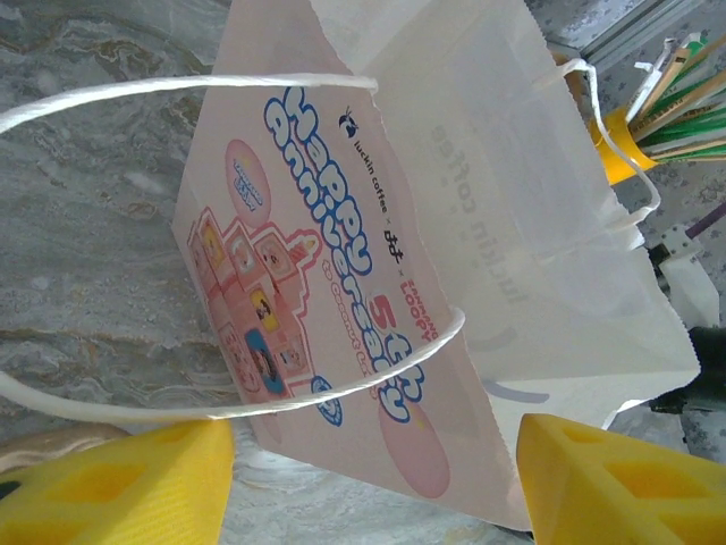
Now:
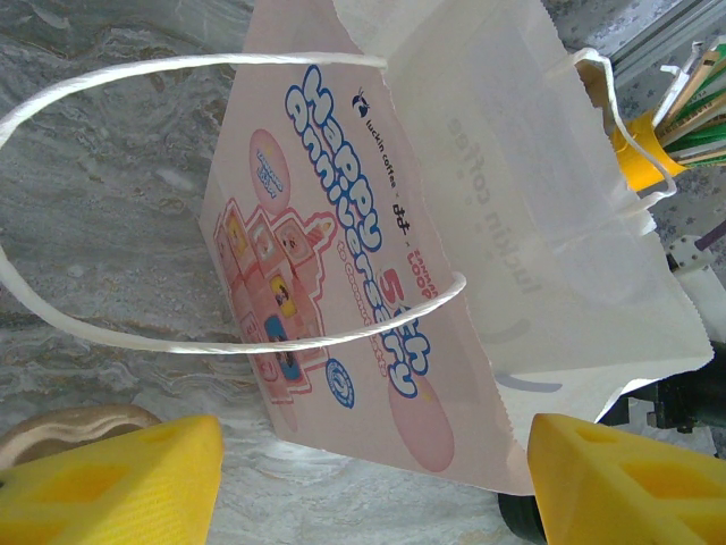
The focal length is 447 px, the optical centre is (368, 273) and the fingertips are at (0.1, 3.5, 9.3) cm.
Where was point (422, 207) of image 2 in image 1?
[417, 237]
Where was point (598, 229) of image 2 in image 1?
[586, 243]
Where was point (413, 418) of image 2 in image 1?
[406, 443]
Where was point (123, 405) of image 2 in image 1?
[96, 426]
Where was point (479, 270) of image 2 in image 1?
[464, 279]
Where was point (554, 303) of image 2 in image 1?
[541, 314]
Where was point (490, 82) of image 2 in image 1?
[476, 90]
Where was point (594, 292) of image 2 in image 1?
[582, 305]
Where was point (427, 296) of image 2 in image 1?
[421, 328]
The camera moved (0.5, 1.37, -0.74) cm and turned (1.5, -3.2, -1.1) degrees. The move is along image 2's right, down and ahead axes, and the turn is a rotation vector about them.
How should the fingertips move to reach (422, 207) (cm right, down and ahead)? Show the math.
Match in image 1: (417, 237)
Lens distortion: small
Corrected for the turn = (417, 237) rotated by (-1.5, 3.2, 1.1) degrees = (443, 250)
Disparity in y = 250 - 207 = 43 px
Pixels from centre = 250 - 273 = -23 px
Depth = (focal length * move down - pixels from centre * move ahead) / disparity = (447 * 1.37 - (-23) * (-0.74)) / 43 = (612.39 - 17.02) / 43 = 595.37 / 43 = 13.8 cm
Right of the camera = (x - centre x) * depth / focal length = (422 - 368) * 13.8 / 447 = 1.7 cm
Down from the camera = (y - centre y) * depth / focal length = (207 - 273) * 13.8 / 447 = -2.0 cm
From the fingertips = (right, down, depth) - fingertips = (1.7, -2.0, 13.8) - (0.1, 3.5, 9.3) = (1.6, -5.5, 4.5) cm
Between the fingers? no
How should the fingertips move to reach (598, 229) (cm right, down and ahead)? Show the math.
Match in image 1: (586, 243)
Lens distortion: small
Corrected for the turn = (586, 243) rotated by (-1.5, 3.2, 1.1) degrees = (618, 259)
Disparity in y = 259 - 229 = 30 px
Pixels from centre = 259 - 273 = -14 px
Depth = (focal length * move down - pixels from centre * move ahead) / disparity = (447 * 1.37 - (-14) * (-0.74)) / 30 = (612.39 - 10.36) / 30 = 602.03 / 30 = 20.1 cm
Right of the camera = (x - centre x) * depth / focal length = (598 - 368) * 20.1 / 447 = 10.3 cm
Down from the camera = (y - centre y) * depth / focal length = (229 - 273) * 20.1 / 447 = -2.0 cm
From the fingertips = (right, down, depth) - fingertips = (10.3, -2.0, 20.1) - (0.1, 3.5, 9.3) = (10.2, -5.5, 10.8) cm
Between the fingers? no
